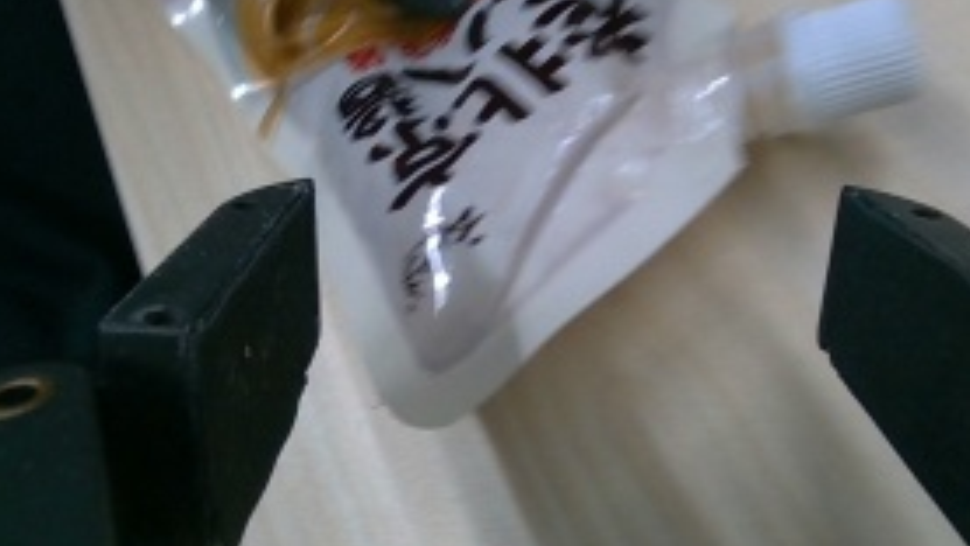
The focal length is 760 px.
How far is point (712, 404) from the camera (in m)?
0.120
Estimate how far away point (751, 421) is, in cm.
11.8
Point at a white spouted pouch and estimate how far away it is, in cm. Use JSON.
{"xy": [516, 138], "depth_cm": 12.9}
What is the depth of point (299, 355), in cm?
8.9
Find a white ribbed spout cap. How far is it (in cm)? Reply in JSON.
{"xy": [849, 43], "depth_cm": 12.5}
